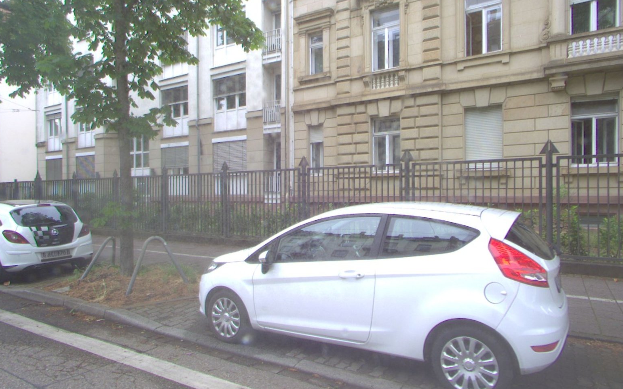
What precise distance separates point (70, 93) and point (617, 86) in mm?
13406

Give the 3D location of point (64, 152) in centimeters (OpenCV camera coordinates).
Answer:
(-1634, -267, 2605)

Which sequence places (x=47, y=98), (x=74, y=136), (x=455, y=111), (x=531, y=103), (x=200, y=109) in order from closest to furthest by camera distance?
(x=531, y=103), (x=455, y=111), (x=200, y=109), (x=74, y=136), (x=47, y=98)

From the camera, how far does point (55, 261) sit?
300 inches

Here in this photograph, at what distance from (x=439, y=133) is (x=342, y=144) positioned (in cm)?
367

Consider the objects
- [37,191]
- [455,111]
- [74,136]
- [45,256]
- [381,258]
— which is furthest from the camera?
[74,136]

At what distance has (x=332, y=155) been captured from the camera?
1583 cm

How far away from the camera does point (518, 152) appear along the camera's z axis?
40.9 ft

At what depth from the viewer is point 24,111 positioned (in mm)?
33579

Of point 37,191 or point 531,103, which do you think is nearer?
point 531,103

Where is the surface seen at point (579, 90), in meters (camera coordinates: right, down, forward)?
(7.79, -2.92, 11.67)

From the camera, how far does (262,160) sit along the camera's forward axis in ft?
57.8

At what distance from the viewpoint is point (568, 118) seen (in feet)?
38.7

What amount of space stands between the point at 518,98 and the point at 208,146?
13354 millimetres

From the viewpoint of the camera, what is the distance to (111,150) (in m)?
23.8

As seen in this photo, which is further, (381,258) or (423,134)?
(423,134)

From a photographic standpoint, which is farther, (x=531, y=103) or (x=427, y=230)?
(x=531, y=103)

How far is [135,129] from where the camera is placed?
20.6ft

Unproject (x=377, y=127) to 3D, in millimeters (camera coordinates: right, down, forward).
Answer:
(2537, -2475, 15322)

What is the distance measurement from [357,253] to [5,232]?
21.4 feet

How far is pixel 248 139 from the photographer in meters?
18.0

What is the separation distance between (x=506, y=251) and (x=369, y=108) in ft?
40.4

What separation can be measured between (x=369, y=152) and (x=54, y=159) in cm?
2308
